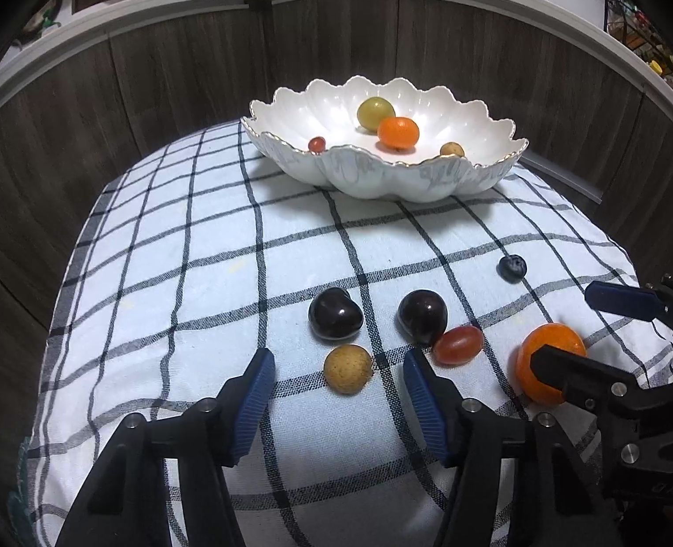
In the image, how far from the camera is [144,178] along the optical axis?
0.909ft

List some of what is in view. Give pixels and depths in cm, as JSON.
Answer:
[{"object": "tan round fruit", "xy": [347, 368], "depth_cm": 11.2}]

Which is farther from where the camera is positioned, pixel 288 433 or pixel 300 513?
pixel 288 433

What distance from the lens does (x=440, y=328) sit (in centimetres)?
12.9

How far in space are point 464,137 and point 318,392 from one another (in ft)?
1.065

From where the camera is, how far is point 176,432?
61mm

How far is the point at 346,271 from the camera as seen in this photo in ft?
0.571

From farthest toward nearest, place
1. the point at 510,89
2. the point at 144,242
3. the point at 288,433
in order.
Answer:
the point at 510,89 > the point at 144,242 > the point at 288,433

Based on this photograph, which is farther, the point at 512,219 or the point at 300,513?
the point at 512,219

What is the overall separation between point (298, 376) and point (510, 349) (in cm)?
12.3

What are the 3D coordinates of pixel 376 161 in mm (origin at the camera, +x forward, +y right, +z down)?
(150, 23, -66)

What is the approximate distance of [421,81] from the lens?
484mm

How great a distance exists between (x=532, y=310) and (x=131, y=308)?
281 mm

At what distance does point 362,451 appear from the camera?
0.334 feet

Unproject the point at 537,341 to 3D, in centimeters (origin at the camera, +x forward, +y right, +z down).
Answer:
(10.7, 10.2, 3.3)

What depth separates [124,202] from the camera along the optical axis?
0.798ft

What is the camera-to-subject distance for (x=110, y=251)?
0.190 metres

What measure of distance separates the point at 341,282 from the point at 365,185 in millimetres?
67
